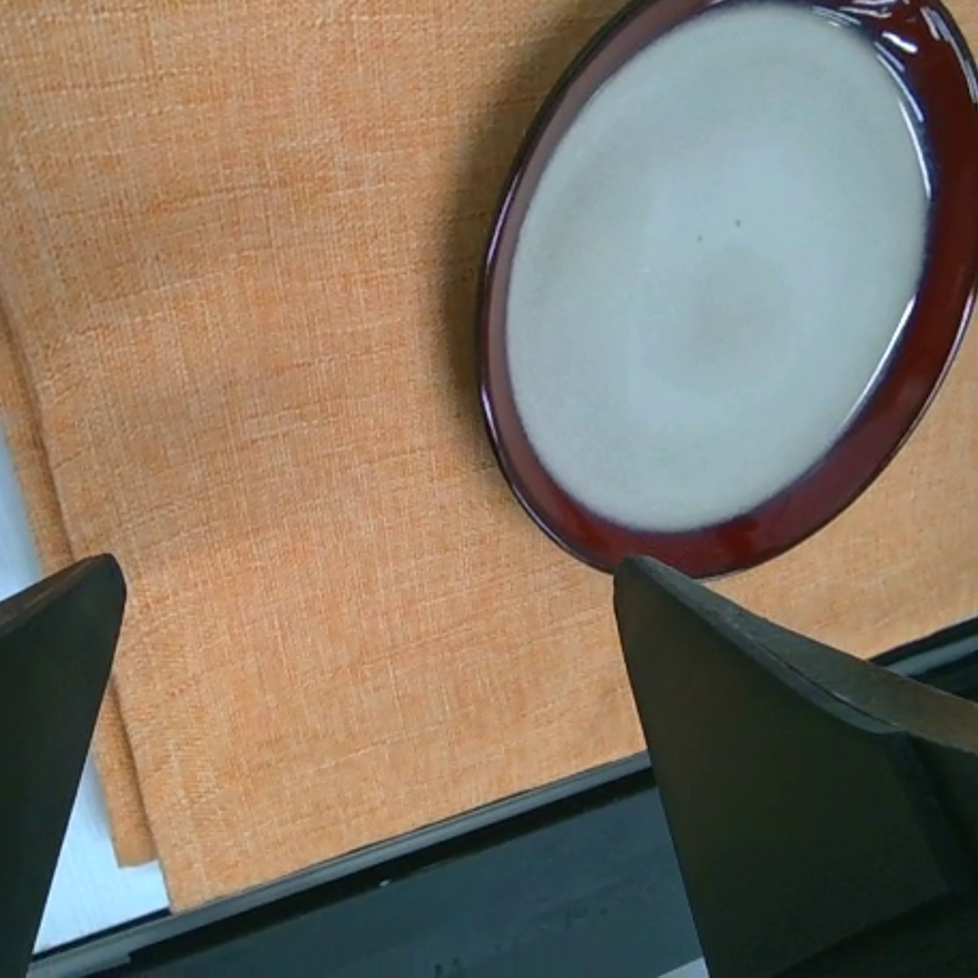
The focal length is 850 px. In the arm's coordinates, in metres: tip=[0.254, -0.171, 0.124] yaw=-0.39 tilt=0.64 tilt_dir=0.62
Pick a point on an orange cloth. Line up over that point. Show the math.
Orange cloth: pixel (232, 157)
Where the gripper would land: (236, 418)
Error right in the picture ≈ 0.002 m
Error up in the picture ≈ 0.070 m
Picture right, in the arm's axes = (cos(yaw), sin(yaw)) = (cos(-0.39), sin(-0.39)) = (0.925, -0.380)
Picture up, in the arm's axes = (-sin(yaw), cos(yaw)) = (0.380, 0.925)
Move = error right × picture right + error up × picture up = 0.002 × (0.925, -0.380) + 0.070 × (0.380, 0.925) = (0.028, 0.064) m
Goal = tip + move = (0.254, -0.171) + (0.028, 0.064) = (0.282, -0.107) m
Length of the move = √(0.028² + 0.064²) = 0.070 m
Lined up to begin with (within 0.02 m)? 0.070 ≥ 0.02, so no
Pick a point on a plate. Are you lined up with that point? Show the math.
Plate: pixel (734, 269)
Where the gripper would land: (236, 418)
Error right in the picture ≈ 0.165 m
Error up in the picture ≈ 0.036 m
Picture right, in the arm's axes = (cos(yaw), sin(yaw)) = (cos(-0.39), sin(-0.39)) = (0.925, -0.380)
Picture up, in the arm's axes = (-sin(yaw), cos(yaw)) = (0.380, 0.925)
Move = error right × picture right + error up × picture up = 0.165 × (0.925, -0.380) + 0.036 × (0.380, 0.925) = (0.166, -0.029) m
Goal = tip + move = (0.254, -0.171) + (0.166, -0.029) = (0.420, -0.200) m
Length of the move = √(0.166² + (-0.029)²) = 0.169 m
Lined up (within 0.02 m)? 0.169 ≥ 0.02, so no
